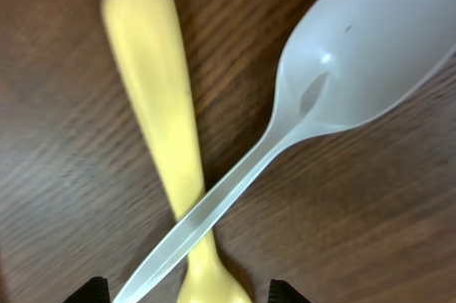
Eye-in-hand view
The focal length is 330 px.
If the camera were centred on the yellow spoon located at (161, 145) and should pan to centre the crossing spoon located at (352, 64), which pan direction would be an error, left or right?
left

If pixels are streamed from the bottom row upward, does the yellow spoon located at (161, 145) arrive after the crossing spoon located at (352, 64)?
no

